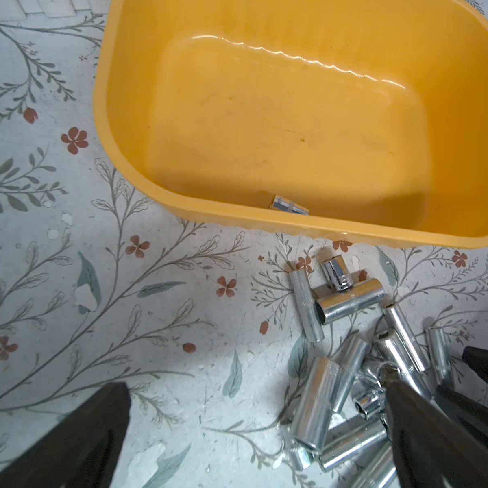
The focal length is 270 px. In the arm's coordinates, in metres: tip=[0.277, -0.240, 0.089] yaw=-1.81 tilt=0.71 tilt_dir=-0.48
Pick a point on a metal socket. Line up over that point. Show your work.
Metal socket: at (351, 300)
Going straight down, the gripper lands at: (238, 354)
Offset right in the image ≈ 0.074 m
Offset up in the image ≈ 0.031 m
Image right, in the arm's axes = (cos(yaw), sin(yaw)) = (cos(-1.81), sin(-1.81)) = (-0.237, -0.972)
Image up, in the arm's axes = (-sin(yaw), cos(yaw)) = (0.972, -0.237)
Move = offset right × image right + offset up × image up = 0.074 × (-0.237, -0.972) + 0.031 × (0.972, -0.237) = (0.013, -0.079) m
Goal = tip + move = (0.277, -0.240) + (0.013, -0.079) = (0.290, -0.319) m
Distance to move = √(0.013² + (-0.079)²) = 0.080 m
Lined up before moving (within 0.02 m)? 0.080 ≥ 0.02, so no
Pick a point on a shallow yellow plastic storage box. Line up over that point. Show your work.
Shallow yellow plastic storage box: at (345, 105)
Going straight down, the gripper lands at: (238, 354)
Offset right in the image ≈ 0.082 m
Offset up in the image ≈ 0.175 m
Image right, in the arm's axes = (cos(yaw), sin(yaw)) = (cos(-1.81), sin(-1.81)) = (-0.237, -0.972)
Image up, in the arm's axes = (-sin(yaw), cos(yaw)) = (0.972, -0.237)
Move = offset right × image right + offset up × image up = 0.082 × (-0.237, -0.972) + 0.175 × (0.972, -0.237) = (0.151, -0.121) m
Goal = tip + move = (0.277, -0.240) + (0.151, -0.121) = (0.428, -0.361) m
Distance to move = √(0.151² + (-0.121)²) = 0.193 m
Lined up before moving (within 0.02 m)? 0.193 ≥ 0.02, so no
